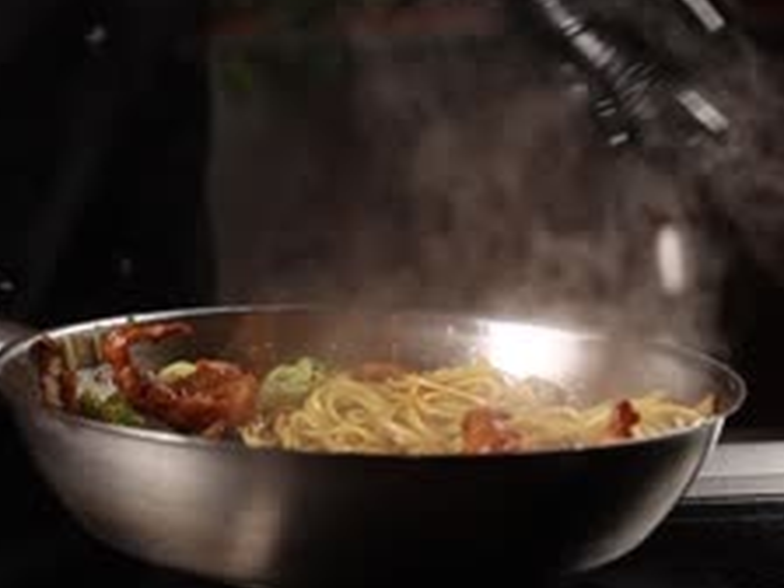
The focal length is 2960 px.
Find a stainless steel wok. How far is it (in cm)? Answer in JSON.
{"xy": [369, 491], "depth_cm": 96.2}
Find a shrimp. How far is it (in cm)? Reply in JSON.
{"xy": [187, 393], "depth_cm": 116.2}
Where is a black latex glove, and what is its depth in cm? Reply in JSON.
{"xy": [631, 5], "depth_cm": 122.2}
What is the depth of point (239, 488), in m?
0.974
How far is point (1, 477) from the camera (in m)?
1.525
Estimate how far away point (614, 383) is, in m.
1.195
